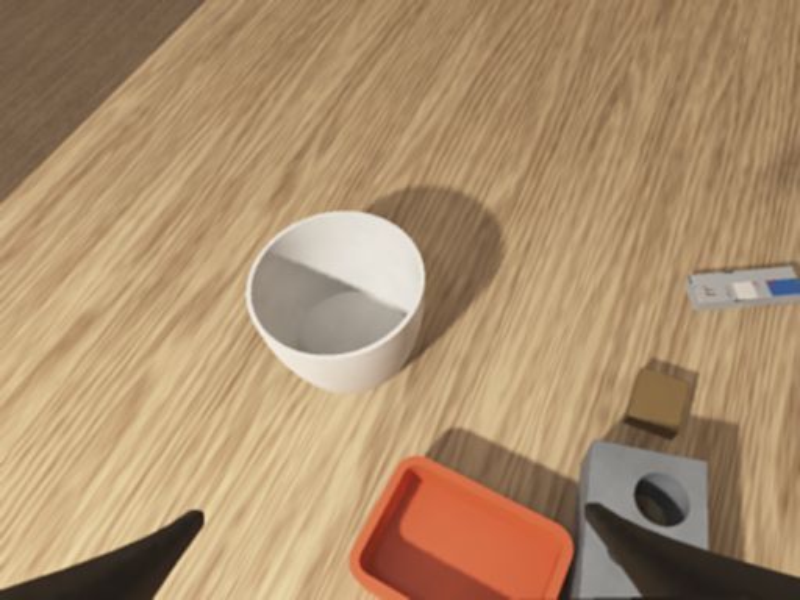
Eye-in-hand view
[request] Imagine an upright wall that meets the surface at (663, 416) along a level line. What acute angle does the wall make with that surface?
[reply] 89°
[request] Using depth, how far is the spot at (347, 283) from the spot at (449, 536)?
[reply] 239 mm
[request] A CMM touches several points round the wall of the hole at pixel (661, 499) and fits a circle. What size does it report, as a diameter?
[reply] 35 mm
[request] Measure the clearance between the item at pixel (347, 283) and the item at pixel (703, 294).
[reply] 238 mm
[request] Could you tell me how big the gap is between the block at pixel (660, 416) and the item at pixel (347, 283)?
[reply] 174 mm
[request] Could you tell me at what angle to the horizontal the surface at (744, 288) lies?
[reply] 0°
